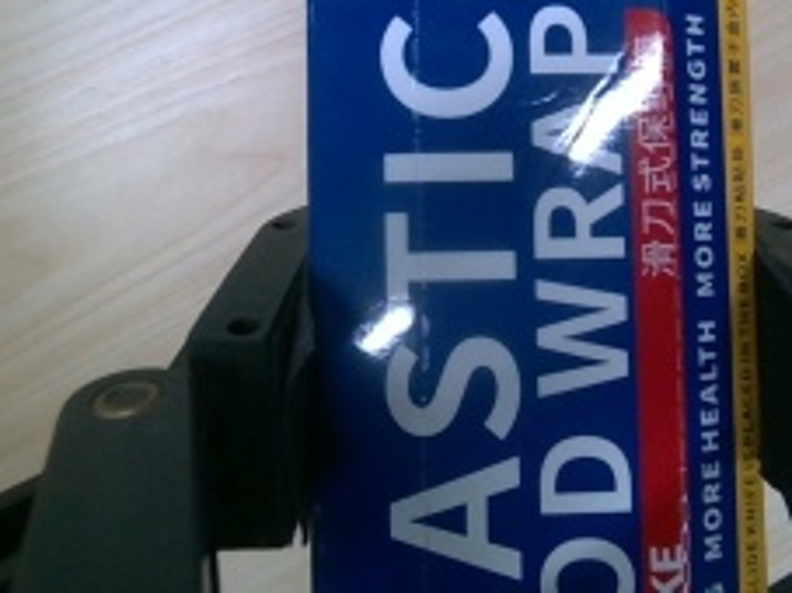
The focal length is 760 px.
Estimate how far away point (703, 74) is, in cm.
8.8
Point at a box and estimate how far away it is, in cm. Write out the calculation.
Location: (539, 500)
Edge pixels: (311, 213), (747, 209)
Size in the image = sqrt((747 - 311)^2 + (213 - 209)^2) = 436 px
Real size: about 5.0 cm
Distance = focal length * real size / size in the image = 760 * 5.0 / 436 = 8.7 cm
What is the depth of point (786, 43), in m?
0.281
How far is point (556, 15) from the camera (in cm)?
8.7
